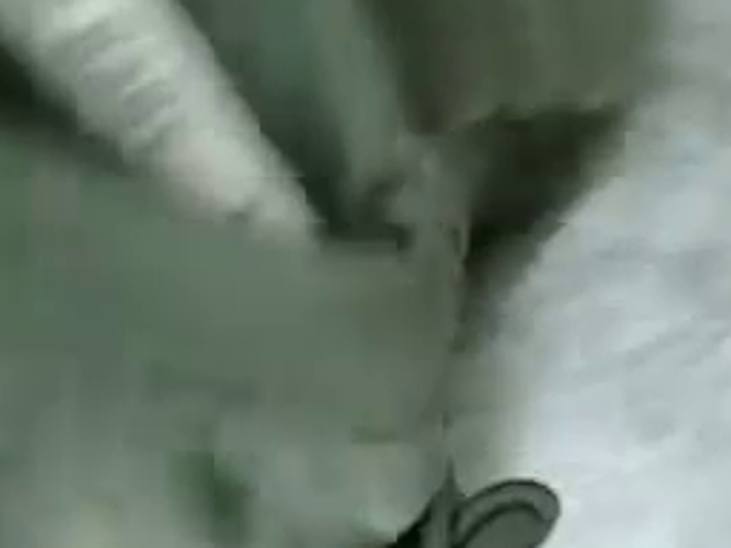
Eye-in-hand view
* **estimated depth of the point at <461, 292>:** 153 millimeters
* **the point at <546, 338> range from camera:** 162 millimeters
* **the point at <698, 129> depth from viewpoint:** 150 millimeters
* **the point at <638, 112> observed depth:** 149 millimeters
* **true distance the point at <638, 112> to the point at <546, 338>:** 31 millimeters
